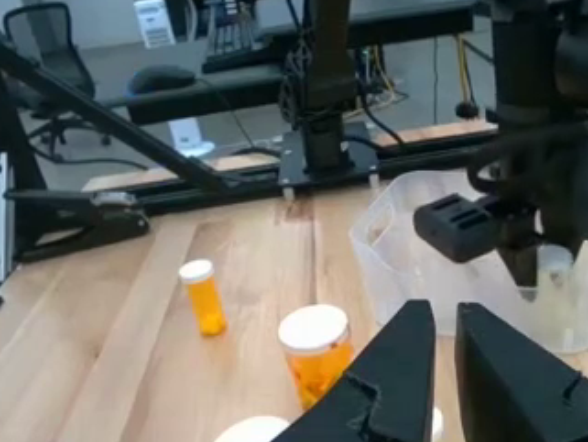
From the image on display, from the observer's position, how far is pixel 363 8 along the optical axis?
1.207 metres

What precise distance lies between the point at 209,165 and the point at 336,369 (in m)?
0.490

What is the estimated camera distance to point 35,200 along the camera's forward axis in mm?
692

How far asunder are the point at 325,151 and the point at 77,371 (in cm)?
37.6

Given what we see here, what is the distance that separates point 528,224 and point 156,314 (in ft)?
1.122

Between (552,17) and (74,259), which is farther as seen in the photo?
(74,259)

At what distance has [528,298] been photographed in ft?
1.294

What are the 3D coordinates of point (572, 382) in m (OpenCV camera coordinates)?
(0.034, 0.020, 0.068)

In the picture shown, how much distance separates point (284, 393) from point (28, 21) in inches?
147.21

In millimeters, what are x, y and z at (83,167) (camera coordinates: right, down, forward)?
(-1098, -283, 3390)

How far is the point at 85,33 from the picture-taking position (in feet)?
18.246

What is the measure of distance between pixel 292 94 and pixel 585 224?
17.44 inches

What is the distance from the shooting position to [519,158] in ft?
1.158

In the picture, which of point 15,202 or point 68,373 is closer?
point 68,373

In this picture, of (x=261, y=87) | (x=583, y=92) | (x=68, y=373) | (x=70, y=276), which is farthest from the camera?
(x=261, y=87)

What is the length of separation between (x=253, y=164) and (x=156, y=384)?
0.415 meters

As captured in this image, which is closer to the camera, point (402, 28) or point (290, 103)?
point (290, 103)

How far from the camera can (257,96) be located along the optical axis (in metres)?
1.092

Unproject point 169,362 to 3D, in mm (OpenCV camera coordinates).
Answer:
(-95, 111, 488)

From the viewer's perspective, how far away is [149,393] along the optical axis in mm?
458

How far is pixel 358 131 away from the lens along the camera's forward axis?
2.767 ft

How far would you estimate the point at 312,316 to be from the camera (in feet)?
1.277

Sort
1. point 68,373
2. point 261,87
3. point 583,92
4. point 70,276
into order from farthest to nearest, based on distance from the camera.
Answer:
point 261,87 > point 70,276 > point 68,373 > point 583,92
